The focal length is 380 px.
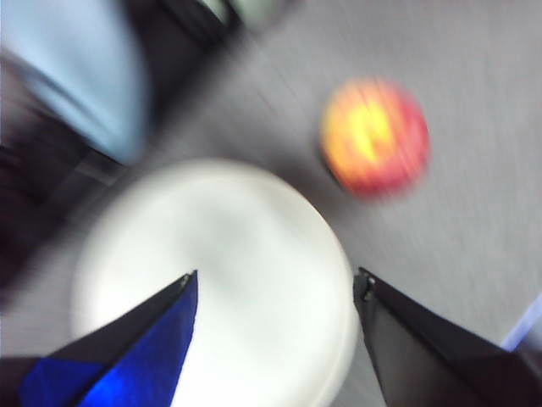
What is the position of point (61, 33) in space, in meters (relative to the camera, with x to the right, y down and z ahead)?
(-0.171, -0.135, 0.305)

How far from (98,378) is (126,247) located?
0.26 meters

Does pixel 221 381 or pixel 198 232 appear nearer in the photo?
pixel 221 381

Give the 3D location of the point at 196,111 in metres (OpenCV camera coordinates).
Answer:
(-0.072, -0.082, 0.342)

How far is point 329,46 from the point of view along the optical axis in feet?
1.10

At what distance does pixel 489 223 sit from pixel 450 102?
3.92 inches

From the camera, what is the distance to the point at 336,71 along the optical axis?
330 mm

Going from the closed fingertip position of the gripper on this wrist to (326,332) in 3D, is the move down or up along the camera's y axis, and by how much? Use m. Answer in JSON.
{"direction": "down", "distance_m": 0.062}

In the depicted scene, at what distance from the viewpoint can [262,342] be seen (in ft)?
0.91

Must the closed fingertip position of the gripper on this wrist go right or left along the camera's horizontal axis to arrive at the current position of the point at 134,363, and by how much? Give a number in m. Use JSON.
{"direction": "left", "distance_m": 0.032}

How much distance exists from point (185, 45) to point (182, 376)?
273mm

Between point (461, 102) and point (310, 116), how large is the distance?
0.12 m

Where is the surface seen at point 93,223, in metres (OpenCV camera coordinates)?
(-0.160, 0.017, 0.337)

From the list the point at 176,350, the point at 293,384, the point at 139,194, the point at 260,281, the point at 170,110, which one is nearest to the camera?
the point at 176,350

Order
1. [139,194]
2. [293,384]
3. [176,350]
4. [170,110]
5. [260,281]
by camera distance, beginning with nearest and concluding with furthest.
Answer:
[176,350]
[293,384]
[260,281]
[139,194]
[170,110]

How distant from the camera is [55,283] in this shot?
32.9 cm

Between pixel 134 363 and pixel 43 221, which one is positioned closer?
pixel 134 363

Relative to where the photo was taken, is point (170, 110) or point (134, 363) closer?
point (134, 363)

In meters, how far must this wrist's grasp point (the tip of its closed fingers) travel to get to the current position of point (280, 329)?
0.16

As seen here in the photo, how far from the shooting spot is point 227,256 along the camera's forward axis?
298 mm

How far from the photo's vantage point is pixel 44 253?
338 mm

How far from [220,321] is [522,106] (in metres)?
0.28

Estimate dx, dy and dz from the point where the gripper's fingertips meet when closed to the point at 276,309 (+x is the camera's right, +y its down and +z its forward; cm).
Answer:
(-0.1, 5.1, 14.9)

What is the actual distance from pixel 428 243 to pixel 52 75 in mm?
336

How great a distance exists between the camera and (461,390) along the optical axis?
7.2 centimetres

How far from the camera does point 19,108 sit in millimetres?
351

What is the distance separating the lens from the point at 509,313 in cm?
26.0
